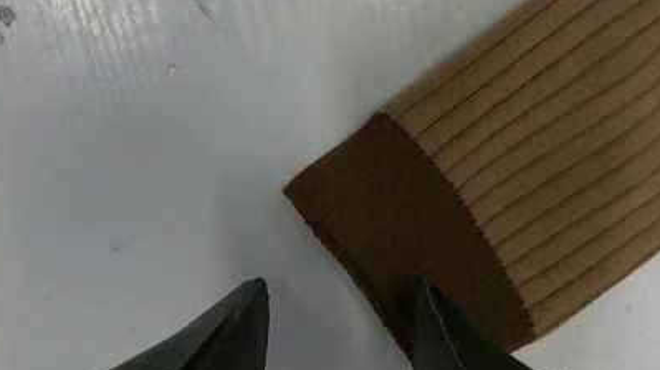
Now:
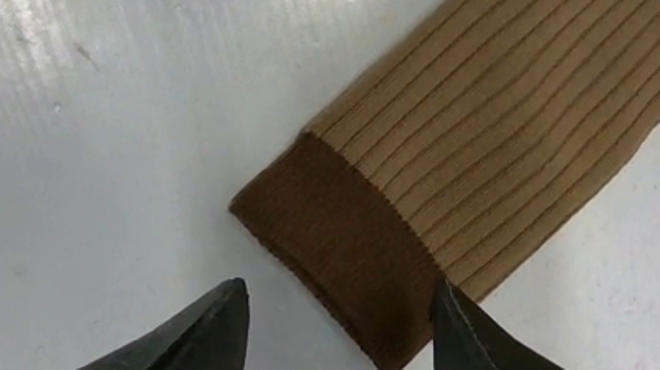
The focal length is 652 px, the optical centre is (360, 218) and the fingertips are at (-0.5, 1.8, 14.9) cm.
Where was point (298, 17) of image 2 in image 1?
out of view
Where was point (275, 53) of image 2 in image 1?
[409, 22]
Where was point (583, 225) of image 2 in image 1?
out of view
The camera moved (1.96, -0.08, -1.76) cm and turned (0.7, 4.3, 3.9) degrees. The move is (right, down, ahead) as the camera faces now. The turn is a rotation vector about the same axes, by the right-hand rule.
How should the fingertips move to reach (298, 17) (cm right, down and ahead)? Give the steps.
Same point in image 1: out of view, so can't triangulate
Depth by eye ≈ 16.5 cm
Right of the camera = (x - centre x) × depth / focal length = (298 - 360) × 16.5 / 652 = -1.6 cm
Down from the camera = (y - centre y) × depth / focal length = (17 - 218) × 16.5 / 652 = -5.1 cm
Offset = (right, down, depth) - fingertips = (-1.6, -5.1, 16.5) - (-0.5, 1.8, 14.9) = (-1.1, -6.9, 1.6) cm
Between the fingers? no
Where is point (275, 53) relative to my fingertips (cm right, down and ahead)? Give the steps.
Same point in image 1: (409, 22)
Lens distortion: small
Corrected for the turn = (409, 22) rotated by (-0.7, -4.3, -3.9) degrees = (347, 30)
Parallax in x = 347 - 275 = 72 px
Pixels from centre = 347 - 360 = -13 px
Depth = (focal length × move right - pixels from centre × move ahead) / parallax = (652 × 1.96 - (-13) × (-1.76)) / 72 = (1277.92 - 22.88) / 72 = 1255.04 / 72 = 17.4 cm
Right of the camera = (x - centre x) × depth / focal length = (275 - 360) × 17.4 / 652 = -2.3 cm
Down from the camera = (y - centre y) × depth / focal length = (53 - 218) × 17.4 / 652 = -4.4 cm
Offset = (right, down, depth) - fingertips = (-2.3, -4.4, 17.4) - (-0.5, 1.8, 14.9) = (-1.8, -6.2, 2.5) cm
Between the fingers? no
